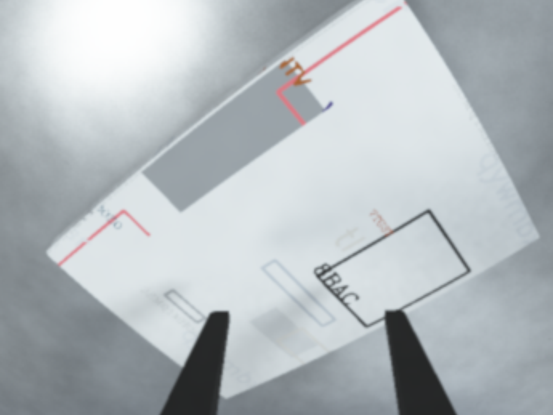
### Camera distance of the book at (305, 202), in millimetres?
The distance between the lens and the book at (305, 202) is 183 millimetres.

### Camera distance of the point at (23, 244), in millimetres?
The distance between the lens and the point at (23, 244) is 217 millimetres.

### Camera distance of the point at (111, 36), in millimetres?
The distance between the lens and the point at (111, 36) is 163 millimetres.

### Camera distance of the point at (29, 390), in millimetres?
The distance between the lens and the point at (29, 390) is 287 millimetres.

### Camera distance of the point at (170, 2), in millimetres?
The distance between the lens and the point at (170, 2) is 156 millimetres.

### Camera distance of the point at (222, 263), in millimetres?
The distance between the lens and the point at (222, 263) is 200 millimetres.

